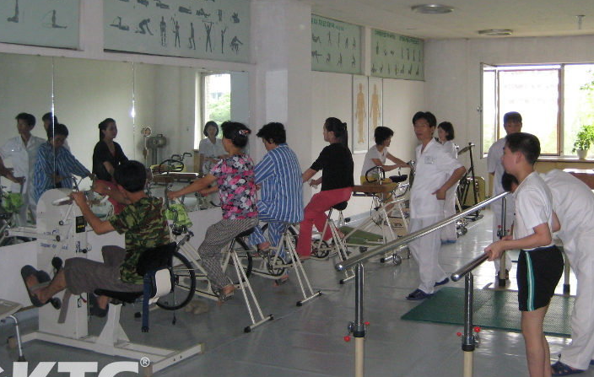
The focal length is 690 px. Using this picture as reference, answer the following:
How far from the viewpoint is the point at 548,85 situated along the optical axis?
12.7m

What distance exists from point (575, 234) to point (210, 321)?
2777mm

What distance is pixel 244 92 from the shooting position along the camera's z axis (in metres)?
7.74

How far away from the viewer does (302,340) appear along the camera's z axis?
16.0ft

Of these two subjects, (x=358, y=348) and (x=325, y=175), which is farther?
(x=325, y=175)

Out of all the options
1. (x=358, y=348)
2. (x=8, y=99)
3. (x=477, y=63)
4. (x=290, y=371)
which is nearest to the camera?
(x=358, y=348)

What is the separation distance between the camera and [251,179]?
18.2ft

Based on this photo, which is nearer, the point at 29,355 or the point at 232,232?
the point at 29,355

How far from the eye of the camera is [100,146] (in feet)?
19.7

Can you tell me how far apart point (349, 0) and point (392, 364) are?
4976mm

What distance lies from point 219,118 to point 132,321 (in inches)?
107

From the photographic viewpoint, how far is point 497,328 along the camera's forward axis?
200 inches

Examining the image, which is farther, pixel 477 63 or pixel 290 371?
pixel 477 63

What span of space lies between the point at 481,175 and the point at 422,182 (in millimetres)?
7314

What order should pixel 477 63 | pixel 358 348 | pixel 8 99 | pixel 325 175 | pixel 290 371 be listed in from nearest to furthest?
pixel 358 348 < pixel 290 371 < pixel 8 99 < pixel 325 175 < pixel 477 63

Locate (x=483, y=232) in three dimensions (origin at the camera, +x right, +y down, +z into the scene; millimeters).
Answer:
(2584, 607, 9518)

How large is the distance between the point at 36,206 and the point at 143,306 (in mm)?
1432

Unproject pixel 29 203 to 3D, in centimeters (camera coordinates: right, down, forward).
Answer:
(-207, 12, 543)

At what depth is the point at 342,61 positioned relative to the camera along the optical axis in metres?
10.00

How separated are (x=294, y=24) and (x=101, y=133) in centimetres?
288

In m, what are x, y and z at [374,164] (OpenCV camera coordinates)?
(0.95, -0.30, 8.54)

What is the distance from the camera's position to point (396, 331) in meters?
5.05

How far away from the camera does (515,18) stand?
31.9 feet
